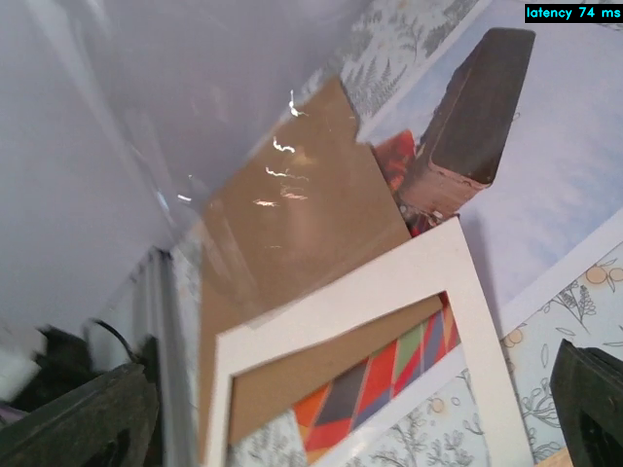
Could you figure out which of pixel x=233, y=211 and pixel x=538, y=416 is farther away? pixel x=233, y=211
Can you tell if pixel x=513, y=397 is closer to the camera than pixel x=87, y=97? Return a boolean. True
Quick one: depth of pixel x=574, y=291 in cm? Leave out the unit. 24.1
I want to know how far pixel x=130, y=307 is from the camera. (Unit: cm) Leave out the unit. 73.6
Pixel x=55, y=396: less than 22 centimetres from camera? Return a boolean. False
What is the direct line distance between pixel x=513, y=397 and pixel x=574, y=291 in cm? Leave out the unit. 7.5
